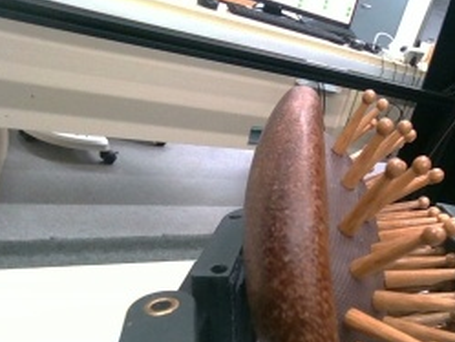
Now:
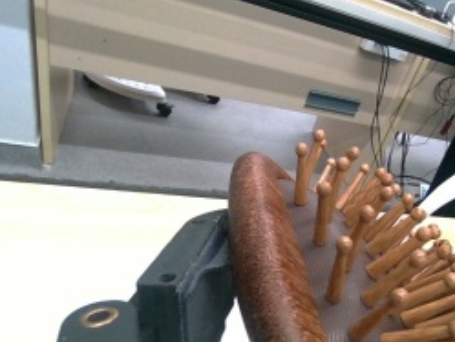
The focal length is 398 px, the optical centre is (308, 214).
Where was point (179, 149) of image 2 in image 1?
[126, 196]
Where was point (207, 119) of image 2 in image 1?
[154, 163]
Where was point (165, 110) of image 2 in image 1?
[109, 158]
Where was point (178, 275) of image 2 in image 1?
on the gripper
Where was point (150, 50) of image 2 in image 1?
[83, 102]
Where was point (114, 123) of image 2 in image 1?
[54, 176]
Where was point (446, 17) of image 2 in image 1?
[377, 48]
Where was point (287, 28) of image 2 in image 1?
[222, 70]
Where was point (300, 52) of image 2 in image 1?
[237, 92]
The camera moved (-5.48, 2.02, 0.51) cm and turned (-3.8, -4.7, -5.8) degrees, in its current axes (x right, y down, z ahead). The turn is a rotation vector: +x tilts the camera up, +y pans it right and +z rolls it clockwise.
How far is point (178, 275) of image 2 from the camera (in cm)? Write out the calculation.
Same point in image 1: it moves with the camera, so can't triangulate
Depth ~ 7.0 cm
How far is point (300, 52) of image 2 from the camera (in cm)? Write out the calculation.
Same point in image 1: (237, 92)
Lens distortion: small
With the camera's turn undone = (237, 92) rotated by (3.8, 4.7, 5.8) degrees = (283, 59)
Disparity in x = 283 - 300 = -17 px
Pixels from centre = 283 - 308 = -25 px
Depth = (focal length * move right - pixels from centre * move ahead) / disparity = (398 * (-5.48) - (-25) * 0.51) / (-17) = (-2181.04 - (-12.75)) / (-17) = -2168.29 / (-17) = 127.5 cm
